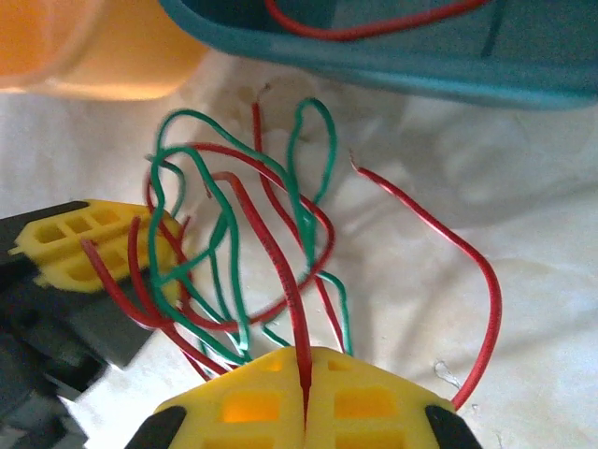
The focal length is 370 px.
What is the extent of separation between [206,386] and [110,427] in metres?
0.209

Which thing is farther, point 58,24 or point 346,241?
point 58,24

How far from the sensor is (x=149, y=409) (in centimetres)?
21.1

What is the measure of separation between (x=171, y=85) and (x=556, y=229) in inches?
6.59

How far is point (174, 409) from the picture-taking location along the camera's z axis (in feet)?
0.207

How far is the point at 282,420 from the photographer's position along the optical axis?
60 mm

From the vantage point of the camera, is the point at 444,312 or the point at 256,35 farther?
the point at 444,312

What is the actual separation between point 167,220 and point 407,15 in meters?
0.131

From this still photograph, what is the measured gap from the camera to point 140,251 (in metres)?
0.154

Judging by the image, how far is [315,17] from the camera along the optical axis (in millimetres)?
147

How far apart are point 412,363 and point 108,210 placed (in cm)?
14.6

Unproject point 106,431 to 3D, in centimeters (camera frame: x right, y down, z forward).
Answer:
(-12.2, 12.9, 23.1)

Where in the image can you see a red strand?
(285, 282)

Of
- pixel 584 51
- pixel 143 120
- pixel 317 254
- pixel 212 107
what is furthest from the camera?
pixel 143 120

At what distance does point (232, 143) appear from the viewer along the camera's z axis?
6.82 inches

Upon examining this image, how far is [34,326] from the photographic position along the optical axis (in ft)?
0.400

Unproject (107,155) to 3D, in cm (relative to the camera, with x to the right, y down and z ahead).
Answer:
(-11.2, -4.3, 21.4)

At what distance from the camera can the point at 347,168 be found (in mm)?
149
